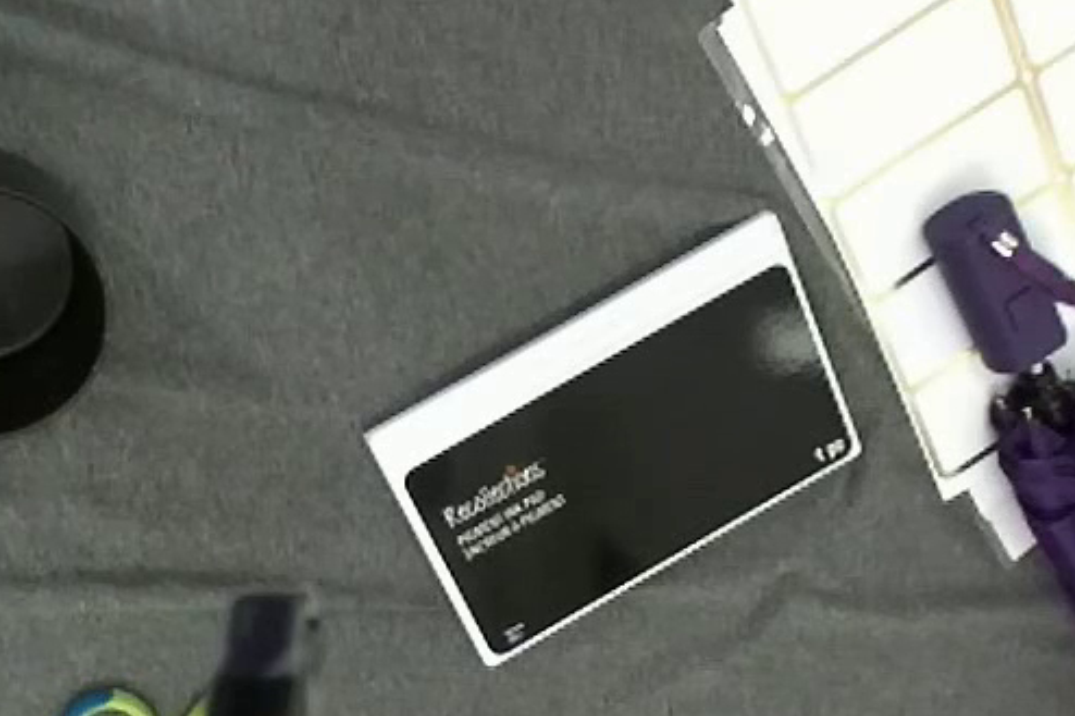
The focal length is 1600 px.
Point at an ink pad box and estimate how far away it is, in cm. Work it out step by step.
Location: (625, 447)
Edges: (426, 552), (817, 333)
Size in the image = √((817 − 426)² + (552 − 333)²) = 448 px
True size ≈ 19.4 cm
Distance = focal length × true size ÷ size in the image = 1600 × 19.4 ÷ 448 = 69.3 cm
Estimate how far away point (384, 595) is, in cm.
68.4
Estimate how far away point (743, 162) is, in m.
0.659
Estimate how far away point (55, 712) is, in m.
0.661
